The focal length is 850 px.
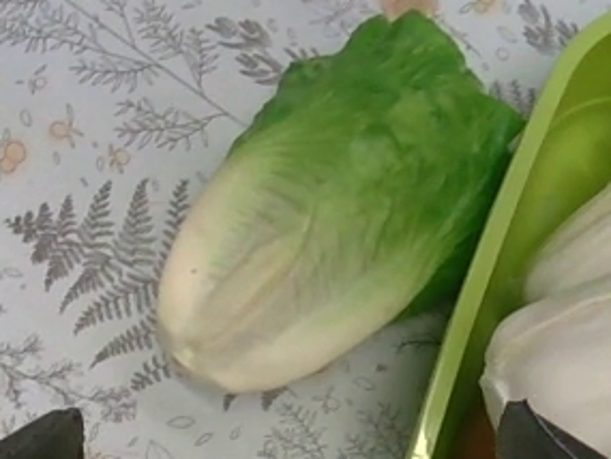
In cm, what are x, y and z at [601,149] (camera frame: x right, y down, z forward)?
(15.2, -4.1, 44.0)

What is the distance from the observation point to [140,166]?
16.67 inches

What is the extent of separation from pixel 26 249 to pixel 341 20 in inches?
7.78

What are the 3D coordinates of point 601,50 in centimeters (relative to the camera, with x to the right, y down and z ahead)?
(13.0, -7.8, 37.9)

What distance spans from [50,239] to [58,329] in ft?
0.146

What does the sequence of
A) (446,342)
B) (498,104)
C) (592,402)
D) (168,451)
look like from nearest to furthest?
(592,402), (446,342), (498,104), (168,451)

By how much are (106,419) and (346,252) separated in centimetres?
15.1

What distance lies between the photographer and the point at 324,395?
40.4 centimetres

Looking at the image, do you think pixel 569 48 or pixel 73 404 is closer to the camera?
pixel 569 48

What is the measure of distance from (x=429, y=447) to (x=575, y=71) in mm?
174

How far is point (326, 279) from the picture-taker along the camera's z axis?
333mm

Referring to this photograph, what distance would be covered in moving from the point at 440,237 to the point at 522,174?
0.136 feet

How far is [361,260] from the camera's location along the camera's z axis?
1.100 feet

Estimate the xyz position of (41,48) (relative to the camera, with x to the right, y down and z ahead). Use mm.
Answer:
(-133, -90, 433)

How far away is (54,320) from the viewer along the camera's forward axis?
1.321 ft

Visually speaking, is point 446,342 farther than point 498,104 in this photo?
No

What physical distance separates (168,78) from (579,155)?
0.698ft

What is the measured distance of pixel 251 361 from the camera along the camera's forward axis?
335mm

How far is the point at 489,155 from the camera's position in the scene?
0.360 metres

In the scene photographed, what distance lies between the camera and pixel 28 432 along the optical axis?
0.416ft

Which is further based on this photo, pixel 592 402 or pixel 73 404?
pixel 73 404

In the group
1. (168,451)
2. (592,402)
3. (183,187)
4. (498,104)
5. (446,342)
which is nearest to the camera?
(592,402)

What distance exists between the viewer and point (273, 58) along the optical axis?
0.441 m
